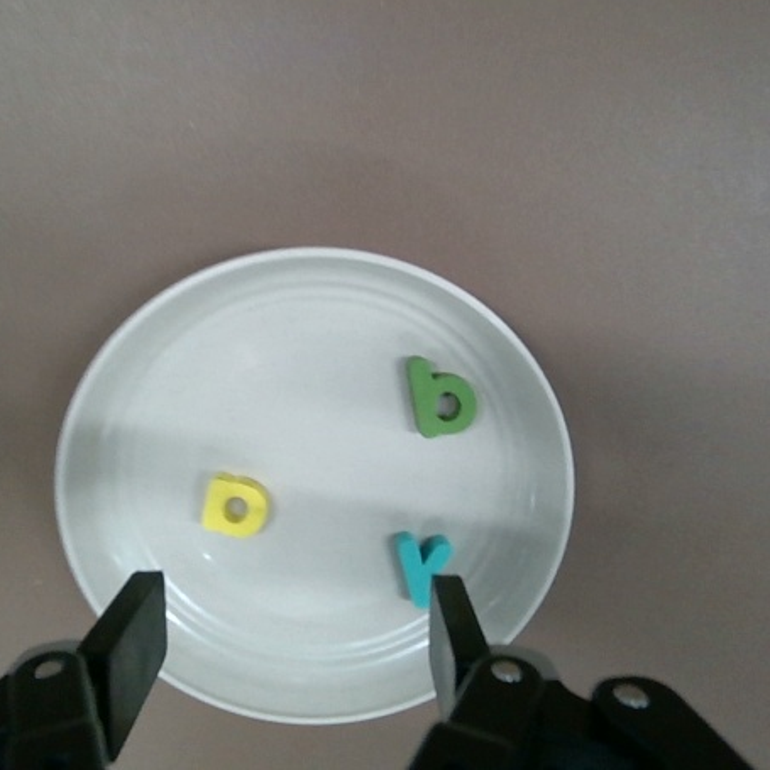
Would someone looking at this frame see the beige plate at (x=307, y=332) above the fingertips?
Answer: yes
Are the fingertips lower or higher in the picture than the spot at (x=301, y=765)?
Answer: higher
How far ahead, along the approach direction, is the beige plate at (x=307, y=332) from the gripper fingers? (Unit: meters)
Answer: 0.10
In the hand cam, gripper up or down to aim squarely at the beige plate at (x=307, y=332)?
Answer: up
